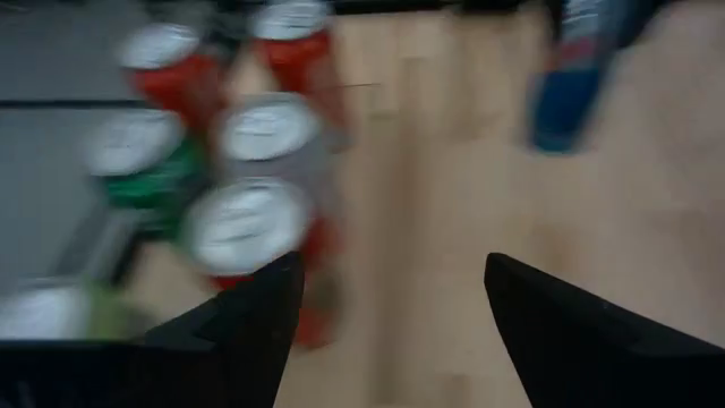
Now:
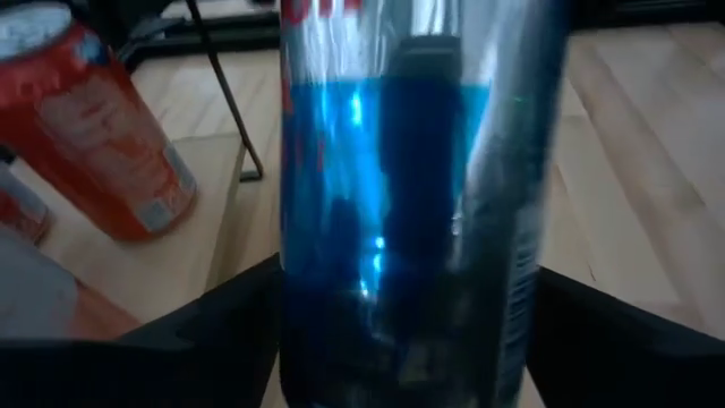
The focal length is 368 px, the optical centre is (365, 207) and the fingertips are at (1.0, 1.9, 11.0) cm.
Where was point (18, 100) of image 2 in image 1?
[300, 61]
